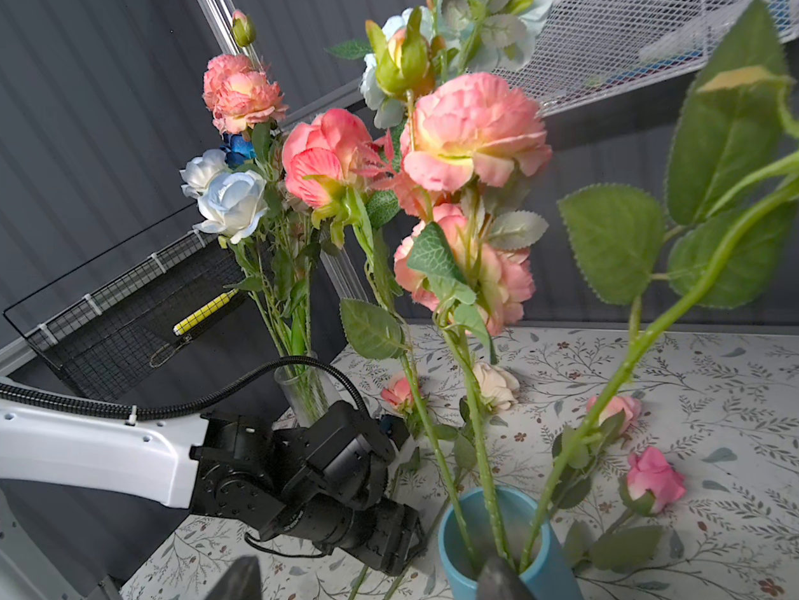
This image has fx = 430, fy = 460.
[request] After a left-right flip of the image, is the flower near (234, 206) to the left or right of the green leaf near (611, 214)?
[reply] right
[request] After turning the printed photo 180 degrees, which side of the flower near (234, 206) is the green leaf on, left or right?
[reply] left
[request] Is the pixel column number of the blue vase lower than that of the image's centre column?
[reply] no
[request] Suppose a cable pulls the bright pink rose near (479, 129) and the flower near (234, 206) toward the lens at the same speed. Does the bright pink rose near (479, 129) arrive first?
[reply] yes
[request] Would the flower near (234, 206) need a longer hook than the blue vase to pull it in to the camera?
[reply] yes
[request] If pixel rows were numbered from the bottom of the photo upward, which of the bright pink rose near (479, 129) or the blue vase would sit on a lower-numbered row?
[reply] the blue vase
